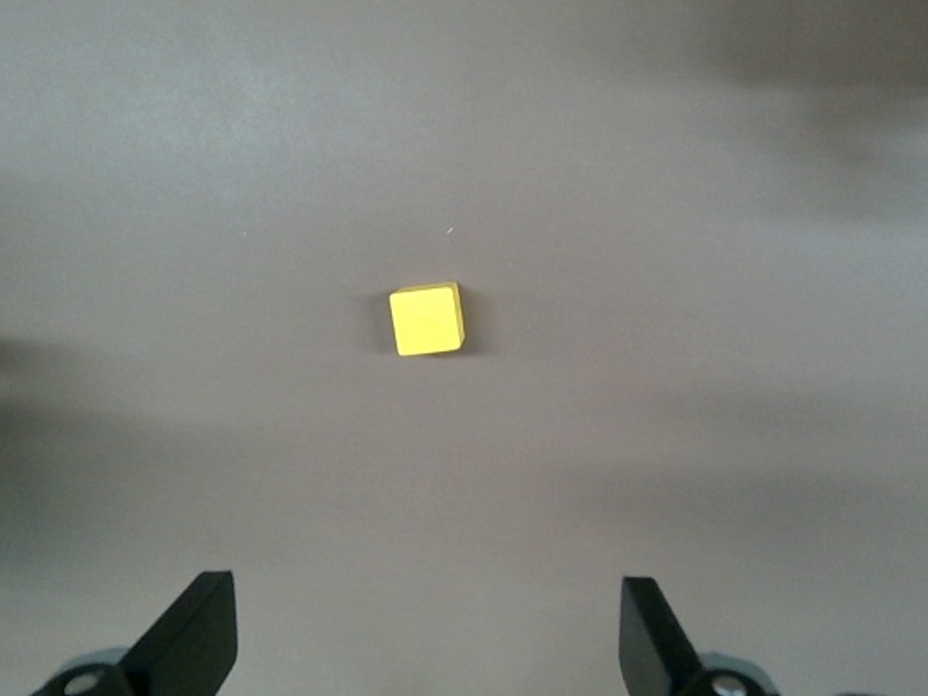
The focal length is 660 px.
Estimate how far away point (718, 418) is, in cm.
56.4
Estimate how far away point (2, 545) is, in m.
0.622
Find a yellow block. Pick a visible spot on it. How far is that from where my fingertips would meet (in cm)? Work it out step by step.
Where the fingertips would meet: pixel (434, 593), depth: about 16.4 cm
Yellow block: pixel (426, 313), depth: about 50.5 cm
Ahead = object depth - fingertip depth = 50.5 - 16.4 = 34.1 cm
Right of the fingertips: about -2.8 cm
Down from the fingertips: about -9.1 cm
Straight-line distance = sqrt(ahead^2 + right^2 + down^2) = sqrt(34.1^2 + (-2.8)^2 + (-9.1)^2) = 35.4 cm
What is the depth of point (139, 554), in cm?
61.7
